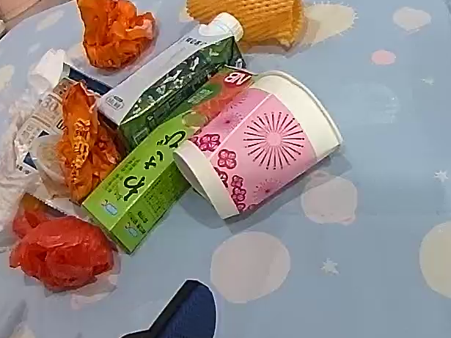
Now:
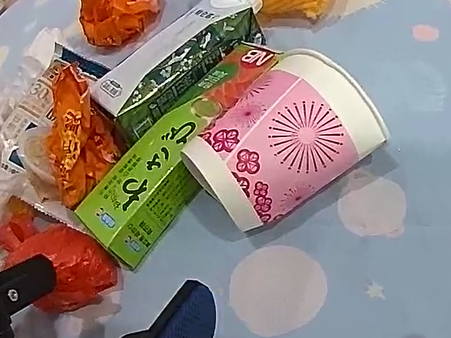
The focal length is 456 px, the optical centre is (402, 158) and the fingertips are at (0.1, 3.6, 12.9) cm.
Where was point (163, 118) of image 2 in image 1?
[159, 128]
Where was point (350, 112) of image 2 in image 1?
[311, 121]
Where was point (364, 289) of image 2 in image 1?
[321, 265]
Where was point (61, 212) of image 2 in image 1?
[68, 206]
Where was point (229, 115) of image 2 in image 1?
[213, 123]
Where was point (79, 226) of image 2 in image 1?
[85, 216]
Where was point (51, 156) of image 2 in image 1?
[62, 158]
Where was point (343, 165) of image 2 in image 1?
[305, 165]
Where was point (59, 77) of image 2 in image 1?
[68, 92]
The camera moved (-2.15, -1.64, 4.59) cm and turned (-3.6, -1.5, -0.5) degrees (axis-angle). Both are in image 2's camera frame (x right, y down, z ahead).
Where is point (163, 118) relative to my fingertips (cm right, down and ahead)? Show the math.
In image 1: (159, 128)
Lens distortion: large, but it has little effect on this depth
With the camera's turn undone = (159, 128) rotated by (3.6, 1.5, 0.5) degrees = (173, 98)
Disparity in y = 98 − 118 = -20 px
Pixels from centre = 98 − 158 = -60 px
Depth = (focal length × move down − pixels from centre × move ahead) / disparity = (456 × (-1.64) − (-60) × 4.59) / (-20) = (-747.84 − (-275.4)) / (-20) = -472.44 / (-20) = 23.6 cm
Right of the camera ≈ -13.7 cm
Down from the camera ≈ -2.3 cm
Offset = (right, down, depth) − fingertips = (-13.7, -2.3, 23.6) − (0.1, 3.6, 12.9) = (-13.8, -5.9, 10.7) cm
Between the fingers? no
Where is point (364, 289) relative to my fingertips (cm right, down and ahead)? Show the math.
In image 1: (321, 265)
Lens distortion: small
With the camera's turn undone = (321, 265) rotated by (3.6, 1.5, 0.5) degrees = (333, 234)
Disparity in y = 234 − 289 = -55 px
Pixels from centre = 234 − 158 = 76 px
Depth = (focal length × move down − pixels from centre × move ahead) / disparity = (456 × (-1.64) − 76 × 4.59) / (-55) = (-747.84 − 348.84) / (-55) = -1096.68 / (-55) = 19.9 cm
Right of the camera ≈ -1.7 cm
Down from the camera ≈ 5.9 cm
Offset = (right, down, depth) − fingertips = (-1.7, 5.9, 19.9) − (0.1, 3.6, 12.9) = (-1.8, 2.3, 7.0) cm
Between the fingers? no
